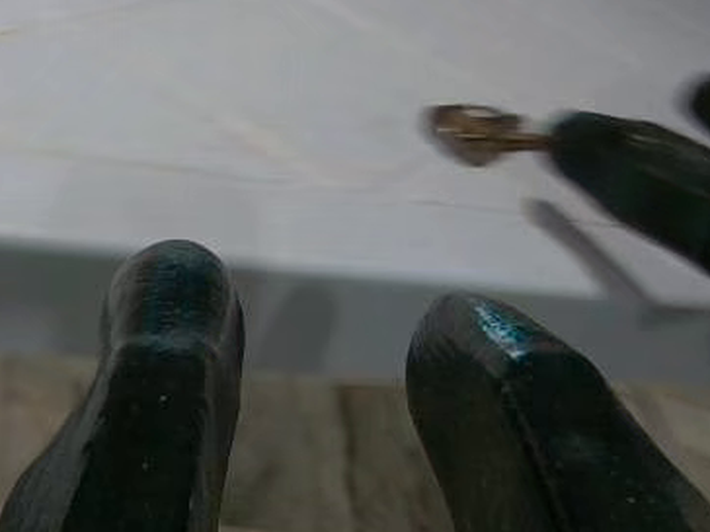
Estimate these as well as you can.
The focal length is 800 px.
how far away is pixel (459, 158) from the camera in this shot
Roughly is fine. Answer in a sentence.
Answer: Pixel (459, 158) is at a depth of 271 mm.
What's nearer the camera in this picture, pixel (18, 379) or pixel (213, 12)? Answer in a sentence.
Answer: The nearer to the camera, of pixel (18, 379) and pixel (213, 12), is pixel (213, 12).
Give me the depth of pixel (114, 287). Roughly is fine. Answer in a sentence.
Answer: The camera is separated from pixel (114, 287) by 99 mm.
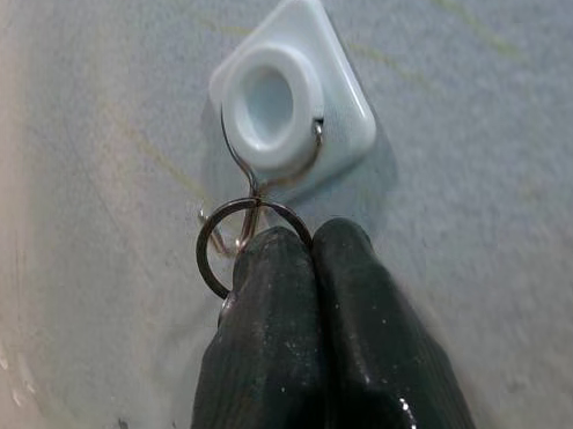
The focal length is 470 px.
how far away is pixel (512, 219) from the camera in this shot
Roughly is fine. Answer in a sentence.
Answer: Pixel (512, 219) is at a depth of 87 mm.
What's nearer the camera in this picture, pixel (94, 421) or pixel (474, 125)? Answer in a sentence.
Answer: The nearer to the camera, of pixel (94, 421) and pixel (474, 125), is pixel (474, 125).
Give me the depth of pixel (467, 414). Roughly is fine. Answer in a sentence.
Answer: The camera is separated from pixel (467, 414) by 62 mm.
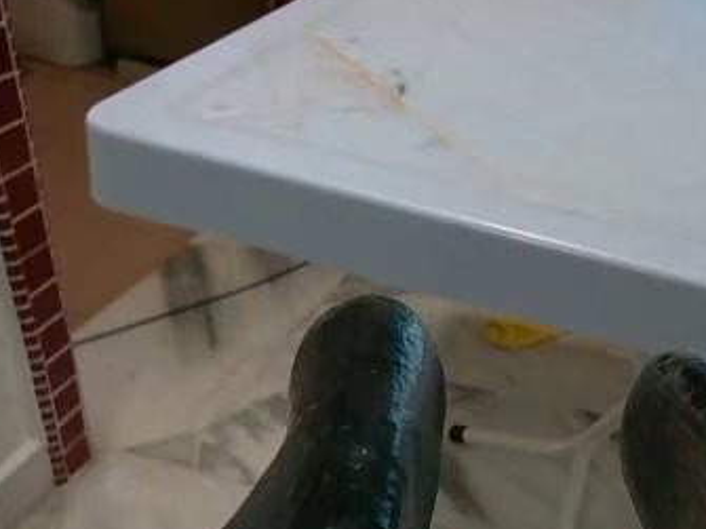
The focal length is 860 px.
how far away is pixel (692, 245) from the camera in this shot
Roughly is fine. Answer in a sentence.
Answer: Pixel (692, 245) is at a depth of 356 mm.
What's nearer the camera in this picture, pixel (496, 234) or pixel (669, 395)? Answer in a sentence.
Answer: The nearer to the camera, of pixel (496, 234) and pixel (669, 395), is pixel (669, 395).
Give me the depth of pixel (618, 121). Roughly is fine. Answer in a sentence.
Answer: The camera is separated from pixel (618, 121) by 467 mm.
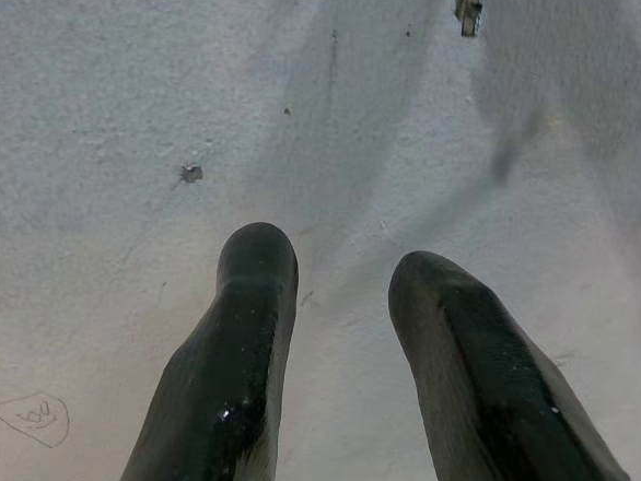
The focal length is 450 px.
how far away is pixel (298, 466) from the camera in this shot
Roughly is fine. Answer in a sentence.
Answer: Pixel (298, 466) is at a depth of 278 mm.
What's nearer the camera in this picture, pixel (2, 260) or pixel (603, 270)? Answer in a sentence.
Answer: The nearer to the camera, of pixel (2, 260) and pixel (603, 270), is pixel (2, 260).
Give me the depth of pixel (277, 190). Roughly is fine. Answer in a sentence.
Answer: The camera is separated from pixel (277, 190) by 173 mm.
